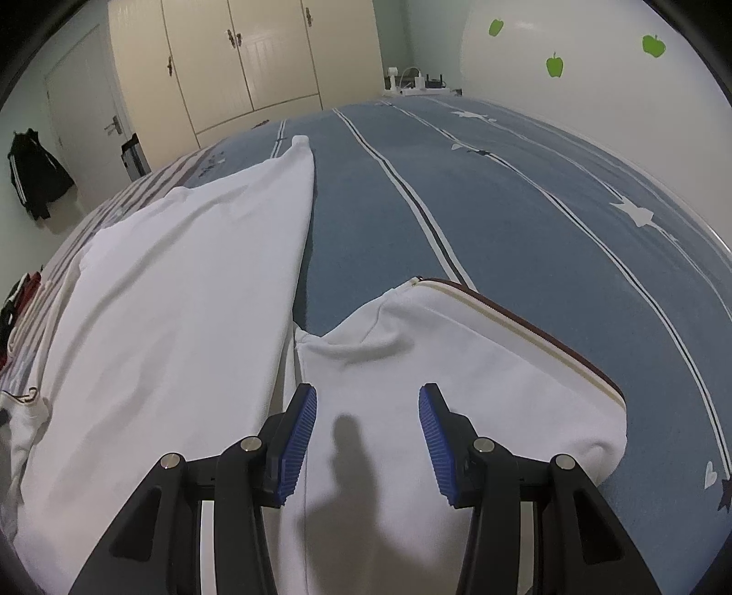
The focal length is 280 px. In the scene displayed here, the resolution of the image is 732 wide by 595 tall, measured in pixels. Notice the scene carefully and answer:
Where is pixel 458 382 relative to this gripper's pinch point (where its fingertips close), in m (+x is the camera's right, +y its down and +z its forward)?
(0.045, -0.003, 0.010)

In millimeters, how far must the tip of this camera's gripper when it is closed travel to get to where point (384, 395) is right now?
17

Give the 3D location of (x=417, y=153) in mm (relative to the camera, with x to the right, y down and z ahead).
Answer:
(75, -253, 378)

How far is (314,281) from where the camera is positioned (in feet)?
0.688

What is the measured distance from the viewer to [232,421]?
0.455 feet

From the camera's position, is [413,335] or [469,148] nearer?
[413,335]

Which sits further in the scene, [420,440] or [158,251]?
[158,251]

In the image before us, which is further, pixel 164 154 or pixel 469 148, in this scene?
pixel 164 154

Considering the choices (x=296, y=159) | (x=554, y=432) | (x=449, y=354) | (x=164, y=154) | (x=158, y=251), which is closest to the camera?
(x=554, y=432)

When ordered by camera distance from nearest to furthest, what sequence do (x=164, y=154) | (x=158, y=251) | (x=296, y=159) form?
(x=158, y=251) → (x=296, y=159) → (x=164, y=154)

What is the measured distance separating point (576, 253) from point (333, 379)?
0.772ft

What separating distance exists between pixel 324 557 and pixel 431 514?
54mm

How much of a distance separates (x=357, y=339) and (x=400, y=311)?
0.029m

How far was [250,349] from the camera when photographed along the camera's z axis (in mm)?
165

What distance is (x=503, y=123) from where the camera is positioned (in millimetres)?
523

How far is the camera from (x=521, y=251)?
0.689ft

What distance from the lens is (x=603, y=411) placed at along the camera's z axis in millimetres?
104

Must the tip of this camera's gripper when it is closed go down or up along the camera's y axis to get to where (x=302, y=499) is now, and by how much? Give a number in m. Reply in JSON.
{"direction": "down", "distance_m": 0.052}

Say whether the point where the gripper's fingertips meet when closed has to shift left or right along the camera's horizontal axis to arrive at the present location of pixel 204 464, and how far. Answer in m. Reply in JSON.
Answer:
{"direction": "left", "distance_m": 0.053}

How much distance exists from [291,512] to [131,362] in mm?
179

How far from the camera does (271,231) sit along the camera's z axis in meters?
0.252

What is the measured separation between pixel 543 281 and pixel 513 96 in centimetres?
96.2

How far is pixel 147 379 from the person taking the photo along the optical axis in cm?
16.1

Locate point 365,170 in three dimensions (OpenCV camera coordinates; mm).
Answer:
(-5, -196, 341)

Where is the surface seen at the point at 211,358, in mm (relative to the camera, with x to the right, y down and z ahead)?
(-106, 27, 168)

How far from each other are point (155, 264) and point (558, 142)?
768 millimetres

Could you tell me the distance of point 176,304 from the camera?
207 mm
